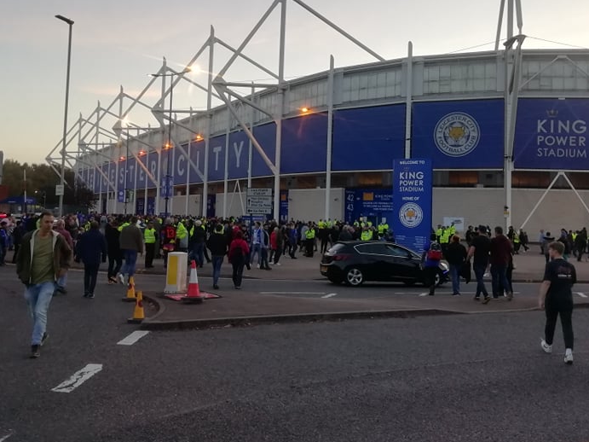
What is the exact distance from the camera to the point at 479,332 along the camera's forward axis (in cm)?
1106

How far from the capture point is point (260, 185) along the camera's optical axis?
188 ft

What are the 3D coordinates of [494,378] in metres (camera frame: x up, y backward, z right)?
(-1.92, -7.78, 2.45)

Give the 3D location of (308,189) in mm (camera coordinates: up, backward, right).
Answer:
(2525, -50776, 1170)

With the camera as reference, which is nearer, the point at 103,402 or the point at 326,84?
the point at 103,402

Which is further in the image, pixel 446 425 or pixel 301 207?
pixel 301 207

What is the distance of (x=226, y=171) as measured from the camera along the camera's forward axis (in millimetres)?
60439

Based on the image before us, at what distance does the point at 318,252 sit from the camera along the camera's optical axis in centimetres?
3672

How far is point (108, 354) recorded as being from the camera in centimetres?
851

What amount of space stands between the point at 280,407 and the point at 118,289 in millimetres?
10512

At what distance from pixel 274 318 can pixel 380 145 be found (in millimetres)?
35179

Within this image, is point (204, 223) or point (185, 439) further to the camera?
point (204, 223)

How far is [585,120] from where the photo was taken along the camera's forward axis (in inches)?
1628

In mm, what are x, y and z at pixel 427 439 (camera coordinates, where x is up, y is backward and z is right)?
(-1876, -5491, 1143)

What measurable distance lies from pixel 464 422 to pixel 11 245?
1040 inches

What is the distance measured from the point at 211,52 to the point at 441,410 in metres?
52.1

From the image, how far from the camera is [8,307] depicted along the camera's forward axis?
40.7 ft

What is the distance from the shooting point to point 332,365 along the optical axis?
323 inches

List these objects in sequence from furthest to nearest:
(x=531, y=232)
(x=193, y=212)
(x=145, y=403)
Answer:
1. (x=193, y=212)
2. (x=531, y=232)
3. (x=145, y=403)

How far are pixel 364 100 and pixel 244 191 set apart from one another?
1583cm

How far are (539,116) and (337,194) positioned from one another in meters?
15.4

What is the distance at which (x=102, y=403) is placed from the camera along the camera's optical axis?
6296mm

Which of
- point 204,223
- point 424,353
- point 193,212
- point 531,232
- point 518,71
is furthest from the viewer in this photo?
point 193,212
